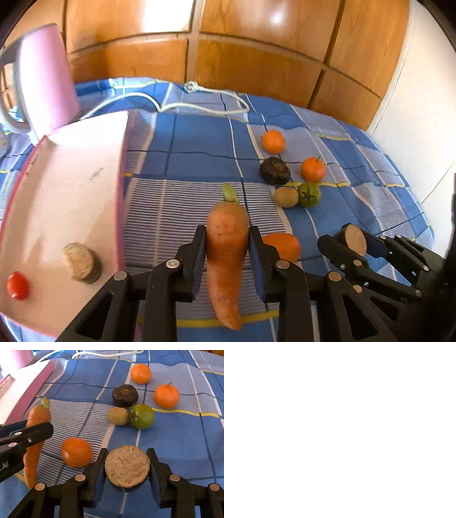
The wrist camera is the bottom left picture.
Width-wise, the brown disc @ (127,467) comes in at 0.032 metres.
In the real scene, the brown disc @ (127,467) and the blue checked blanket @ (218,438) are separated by 0.138 metres, point to point.
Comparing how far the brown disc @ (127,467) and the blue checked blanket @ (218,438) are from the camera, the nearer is the brown disc.
